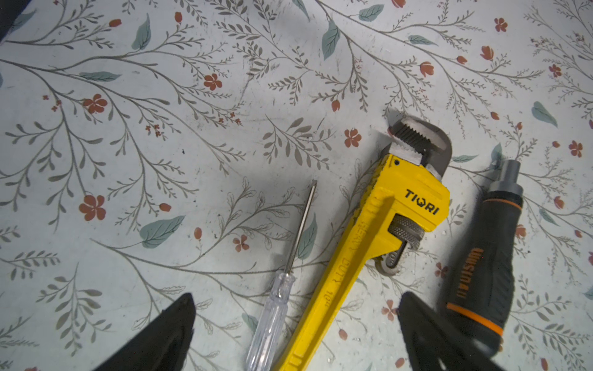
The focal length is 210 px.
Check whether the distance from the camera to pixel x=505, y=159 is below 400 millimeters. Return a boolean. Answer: True
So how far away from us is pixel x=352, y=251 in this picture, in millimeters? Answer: About 153 millimeters.
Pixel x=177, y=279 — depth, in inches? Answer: About 6 inches.
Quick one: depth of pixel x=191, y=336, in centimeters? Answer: About 9 centimeters.
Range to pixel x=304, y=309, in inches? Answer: About 6 inches.
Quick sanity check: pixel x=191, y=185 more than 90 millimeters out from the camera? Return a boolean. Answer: True
